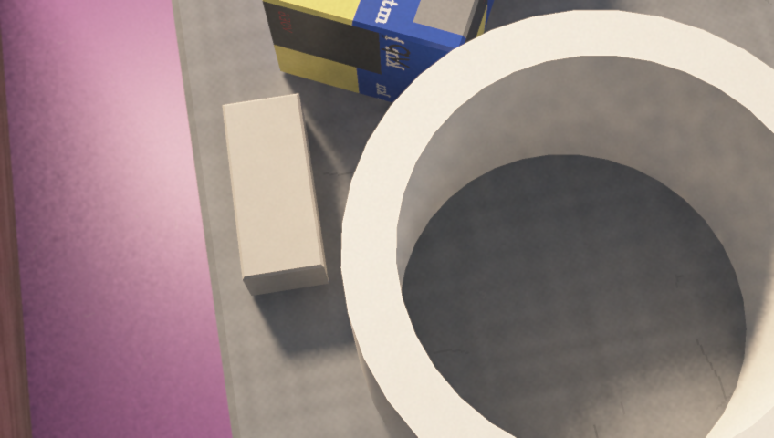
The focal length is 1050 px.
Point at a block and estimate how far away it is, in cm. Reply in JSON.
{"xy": [274, 195], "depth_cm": 22.6}
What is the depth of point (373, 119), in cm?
24.7
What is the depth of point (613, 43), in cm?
19.8
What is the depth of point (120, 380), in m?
1.09
